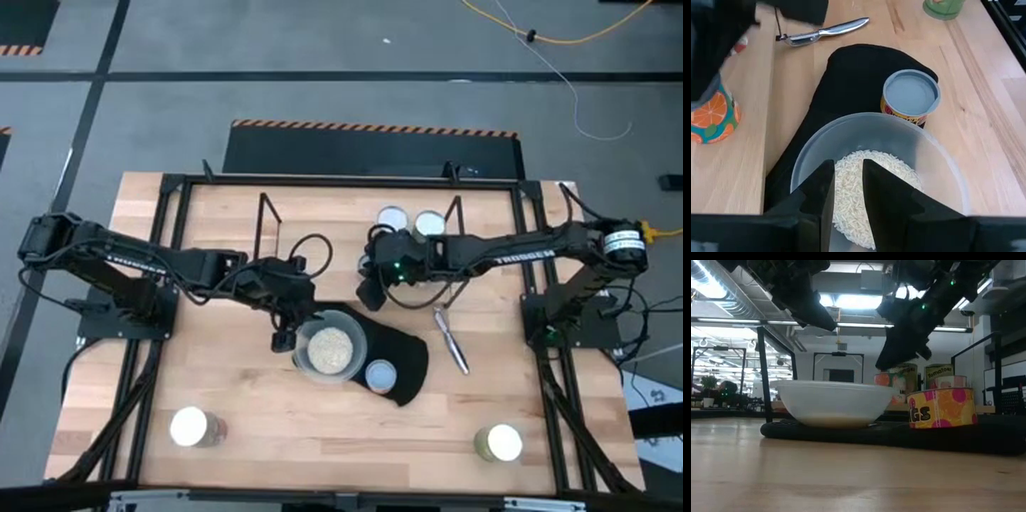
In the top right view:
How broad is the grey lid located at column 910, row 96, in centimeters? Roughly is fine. 7 cm
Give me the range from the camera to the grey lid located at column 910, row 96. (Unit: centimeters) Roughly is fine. 27 cm
